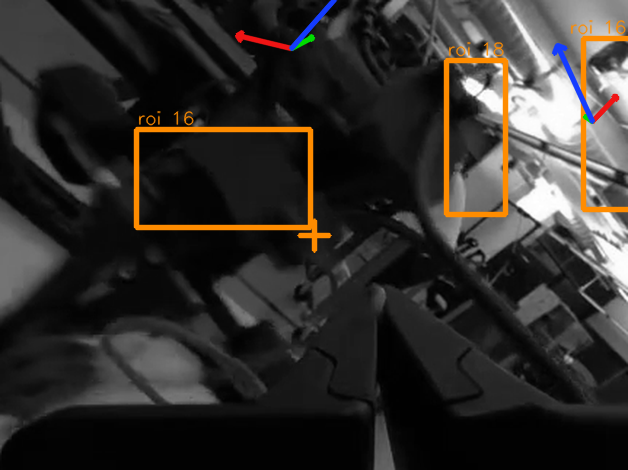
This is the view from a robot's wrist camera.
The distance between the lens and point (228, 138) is 0.19 metres.
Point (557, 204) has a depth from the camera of 4.44 metres.
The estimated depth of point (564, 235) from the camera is 4.52 metres.
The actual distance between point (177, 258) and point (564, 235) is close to 4.99 metres.
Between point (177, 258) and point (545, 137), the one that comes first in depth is point (177, 258).
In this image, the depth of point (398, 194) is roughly 0.22 metres.
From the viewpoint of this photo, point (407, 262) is 2.67 metres away.
